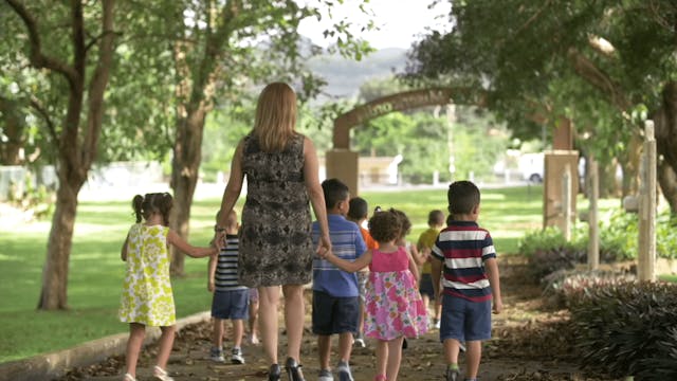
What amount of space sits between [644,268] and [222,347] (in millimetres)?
4436

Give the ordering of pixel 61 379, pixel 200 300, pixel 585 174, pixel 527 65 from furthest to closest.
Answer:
pixel 585 174 > pixel 200 300 > pixel 527 65 > pixel 61 379

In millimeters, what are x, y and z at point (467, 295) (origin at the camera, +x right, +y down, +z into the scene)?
(834, 683, 7742)

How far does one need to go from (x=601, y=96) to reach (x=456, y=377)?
1428cm

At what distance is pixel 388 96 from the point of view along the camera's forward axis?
71.8ft

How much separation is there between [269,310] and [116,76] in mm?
14013

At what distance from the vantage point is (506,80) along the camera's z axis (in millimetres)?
16000

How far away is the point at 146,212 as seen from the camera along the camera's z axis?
825cm

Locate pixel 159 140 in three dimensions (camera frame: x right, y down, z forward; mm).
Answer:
(-3341, -936, 22219)

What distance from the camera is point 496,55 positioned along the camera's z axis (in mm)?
16641

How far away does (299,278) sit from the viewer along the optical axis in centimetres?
739

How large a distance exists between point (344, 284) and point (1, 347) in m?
6.69

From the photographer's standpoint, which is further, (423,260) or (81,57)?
(81,57)

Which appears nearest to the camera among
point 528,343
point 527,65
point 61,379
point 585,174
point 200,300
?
point 61,379

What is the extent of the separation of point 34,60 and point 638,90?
8259 millimetres

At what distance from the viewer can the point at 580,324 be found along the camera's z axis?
9.95 m

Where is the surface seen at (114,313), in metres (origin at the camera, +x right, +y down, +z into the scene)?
(-3.40, 1.87, 18.11)

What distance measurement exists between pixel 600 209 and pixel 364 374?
30.0 meters

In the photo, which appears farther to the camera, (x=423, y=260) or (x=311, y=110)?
(x=311, y=110)

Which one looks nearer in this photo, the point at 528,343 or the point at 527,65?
the point at 528,343

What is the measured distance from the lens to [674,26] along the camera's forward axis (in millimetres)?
13047

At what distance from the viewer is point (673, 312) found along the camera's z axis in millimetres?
8258

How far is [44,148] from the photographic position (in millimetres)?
18516
